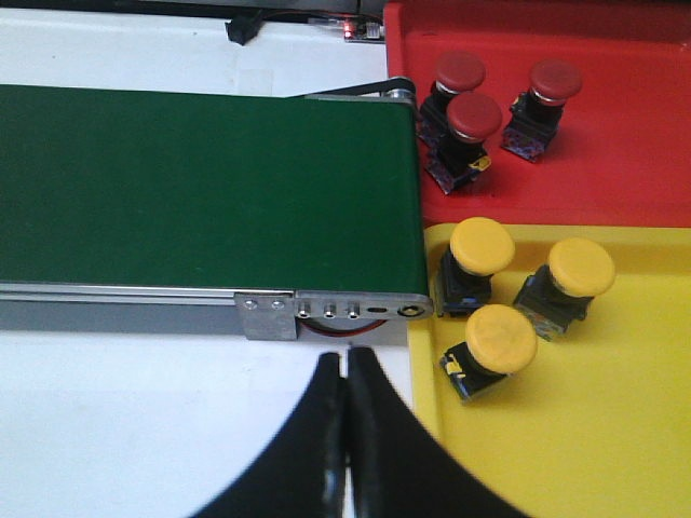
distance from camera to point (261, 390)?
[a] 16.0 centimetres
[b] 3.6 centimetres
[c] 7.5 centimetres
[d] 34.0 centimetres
d
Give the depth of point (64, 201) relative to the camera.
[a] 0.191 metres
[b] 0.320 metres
b
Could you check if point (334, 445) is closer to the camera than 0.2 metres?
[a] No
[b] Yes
b
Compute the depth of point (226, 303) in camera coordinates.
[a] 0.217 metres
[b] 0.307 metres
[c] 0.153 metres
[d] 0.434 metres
b
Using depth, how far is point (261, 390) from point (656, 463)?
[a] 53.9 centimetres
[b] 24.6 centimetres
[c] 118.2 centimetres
b
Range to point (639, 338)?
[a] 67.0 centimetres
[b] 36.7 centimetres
b
